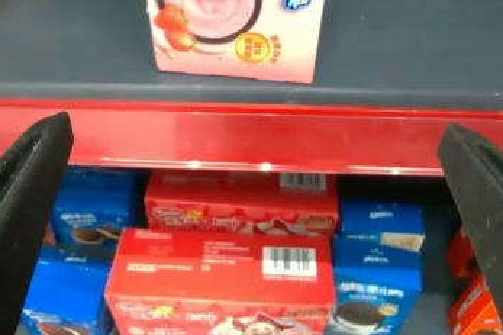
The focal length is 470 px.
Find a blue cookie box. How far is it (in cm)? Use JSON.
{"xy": [377, 269], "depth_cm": 50.1}
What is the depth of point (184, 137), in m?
0.259
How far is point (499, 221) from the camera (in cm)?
9.7
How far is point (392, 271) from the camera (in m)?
0.500
